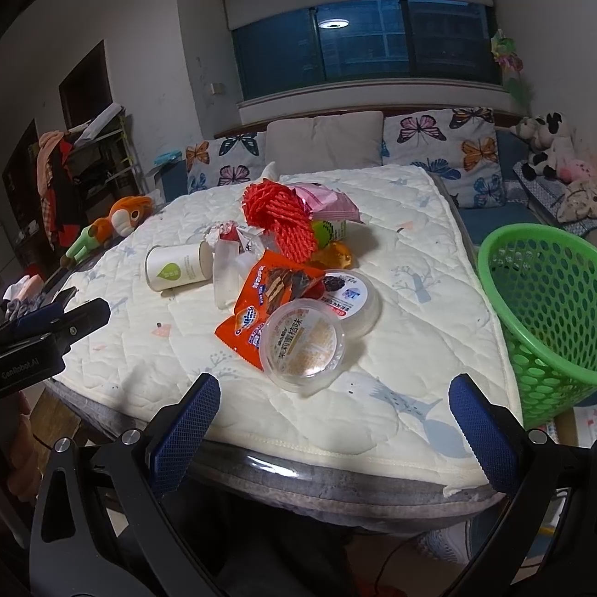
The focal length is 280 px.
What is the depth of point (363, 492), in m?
0.156
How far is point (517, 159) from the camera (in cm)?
107.9
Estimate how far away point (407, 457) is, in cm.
16.3
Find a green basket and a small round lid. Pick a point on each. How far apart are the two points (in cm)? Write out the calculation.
Green basket: at (573, 316), depth ≈ 34.9 cm
Small round lid: at (303, 340), depth ≈ 21.4 cm
Difference in the image plane ≈ 42.6 cm
Depth difference = 34.9 − 21.4 = 13.5 cm
Straight-line distance = √(difference in the image plane² + depth difference²) = √(42.6² + 13.5²) = 44.7 cm
